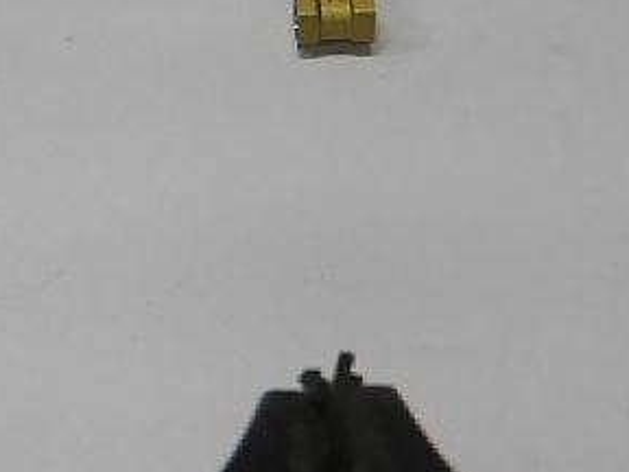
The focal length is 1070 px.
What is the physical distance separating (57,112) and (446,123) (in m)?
0.161

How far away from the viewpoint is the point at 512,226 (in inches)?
16.15

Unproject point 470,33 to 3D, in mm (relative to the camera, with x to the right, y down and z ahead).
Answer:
(70, -91, 478)

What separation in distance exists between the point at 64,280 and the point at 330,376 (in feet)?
0.340

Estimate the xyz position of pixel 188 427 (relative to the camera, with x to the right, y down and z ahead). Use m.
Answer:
(-0.041, 0.063, 0.355)

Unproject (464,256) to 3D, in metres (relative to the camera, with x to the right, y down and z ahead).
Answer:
(0.056, 0.008, 0.401)

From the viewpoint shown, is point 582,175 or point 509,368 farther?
point 582,175

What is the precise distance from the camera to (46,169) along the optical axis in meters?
0.422

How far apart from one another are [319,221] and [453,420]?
9.5 cm

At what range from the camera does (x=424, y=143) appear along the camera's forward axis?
1.431 feet

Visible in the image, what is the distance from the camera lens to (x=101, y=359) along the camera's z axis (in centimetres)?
37.0

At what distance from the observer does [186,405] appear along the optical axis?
1.180 feet

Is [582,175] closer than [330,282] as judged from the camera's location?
No

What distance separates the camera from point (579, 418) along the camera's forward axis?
0.360 meters

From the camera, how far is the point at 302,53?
1.532 ft

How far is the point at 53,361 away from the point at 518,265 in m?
0.171

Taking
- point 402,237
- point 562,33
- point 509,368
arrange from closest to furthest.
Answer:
point 509,368
point 402,237
point 562,33

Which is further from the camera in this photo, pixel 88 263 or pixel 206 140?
pixel 206 140

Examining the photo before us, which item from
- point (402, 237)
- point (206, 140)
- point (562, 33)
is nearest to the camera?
point (402, 237)

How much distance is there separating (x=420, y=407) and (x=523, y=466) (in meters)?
0.038

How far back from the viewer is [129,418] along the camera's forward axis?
14.03 inches

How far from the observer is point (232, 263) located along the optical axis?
1.300 feet
